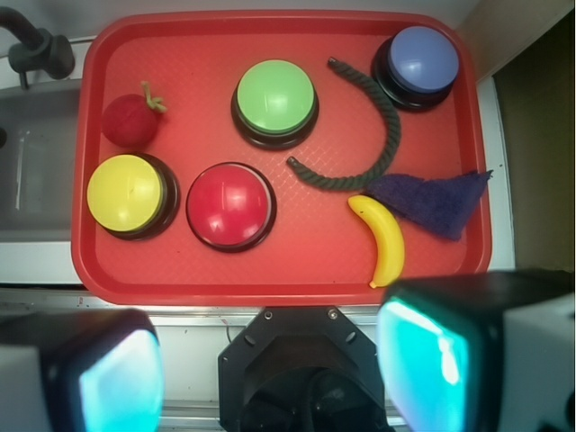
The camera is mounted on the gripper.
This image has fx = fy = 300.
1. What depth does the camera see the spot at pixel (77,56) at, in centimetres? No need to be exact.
32 cm
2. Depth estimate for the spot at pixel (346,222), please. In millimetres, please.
293 mm
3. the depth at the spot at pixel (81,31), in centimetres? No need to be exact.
31 cm
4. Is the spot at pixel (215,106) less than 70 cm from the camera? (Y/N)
Y
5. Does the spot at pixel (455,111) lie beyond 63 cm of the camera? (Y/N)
N
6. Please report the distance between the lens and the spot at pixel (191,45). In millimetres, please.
312 mm
